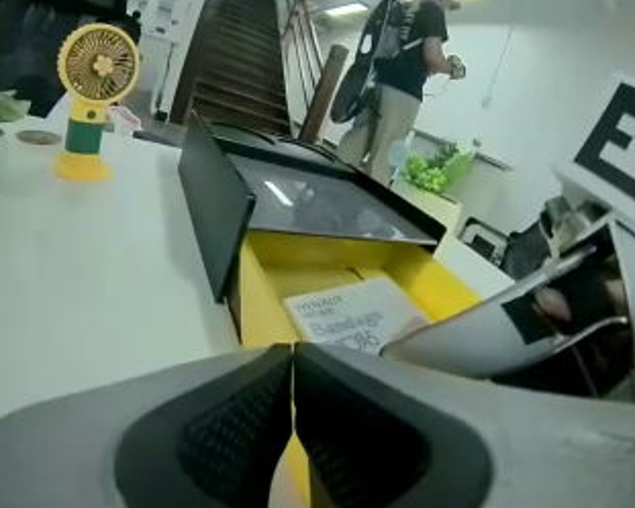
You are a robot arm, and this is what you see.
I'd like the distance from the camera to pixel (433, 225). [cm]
29.6
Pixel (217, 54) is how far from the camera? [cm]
313.4
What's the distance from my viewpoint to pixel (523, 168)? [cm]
237.1
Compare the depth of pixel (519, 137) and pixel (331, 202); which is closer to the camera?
pixel (331, 202)
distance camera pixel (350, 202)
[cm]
30.2
